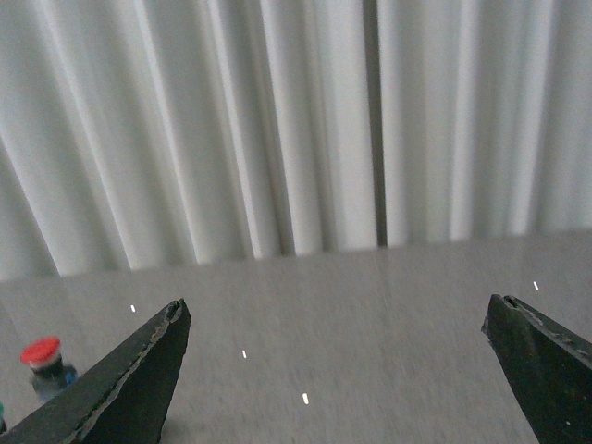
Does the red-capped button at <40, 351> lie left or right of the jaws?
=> left
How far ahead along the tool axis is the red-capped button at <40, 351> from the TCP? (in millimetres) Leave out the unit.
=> 172
